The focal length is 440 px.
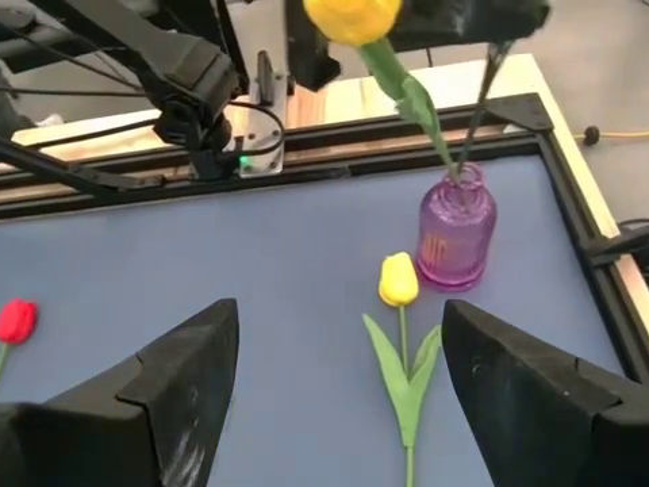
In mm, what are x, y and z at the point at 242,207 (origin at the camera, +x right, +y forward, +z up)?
(-97, 514, 42)

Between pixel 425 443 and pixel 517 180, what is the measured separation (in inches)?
11.30

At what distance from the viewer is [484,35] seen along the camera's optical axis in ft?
0.804

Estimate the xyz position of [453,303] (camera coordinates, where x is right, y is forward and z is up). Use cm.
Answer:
(3.0, 10.4, -1.4)

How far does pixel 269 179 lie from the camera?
0.520 metres

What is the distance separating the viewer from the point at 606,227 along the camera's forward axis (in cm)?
41.2

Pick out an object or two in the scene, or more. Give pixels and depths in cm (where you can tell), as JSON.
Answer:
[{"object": "thin stem", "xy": [479, 110]}, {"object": "yellow flower", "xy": [400, 282], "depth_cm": 39.2}, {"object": "yellow bud", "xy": [352, 16]}]

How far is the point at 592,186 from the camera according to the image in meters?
0.443

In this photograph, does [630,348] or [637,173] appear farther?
[637,173]

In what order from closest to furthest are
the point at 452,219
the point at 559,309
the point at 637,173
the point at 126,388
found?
the point at 126,388, the point at 452,219, the point at 559,309, the point at 637,173

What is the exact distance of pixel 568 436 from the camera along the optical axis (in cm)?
6.5

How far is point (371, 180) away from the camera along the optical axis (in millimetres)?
508

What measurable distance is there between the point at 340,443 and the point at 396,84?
0.911 feet

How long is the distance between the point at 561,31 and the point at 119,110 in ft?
6.568

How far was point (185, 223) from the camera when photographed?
0.514 m

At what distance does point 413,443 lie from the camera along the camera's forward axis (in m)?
0.340

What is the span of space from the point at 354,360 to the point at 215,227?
225 millimetres

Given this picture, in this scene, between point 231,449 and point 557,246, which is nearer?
point 231,449
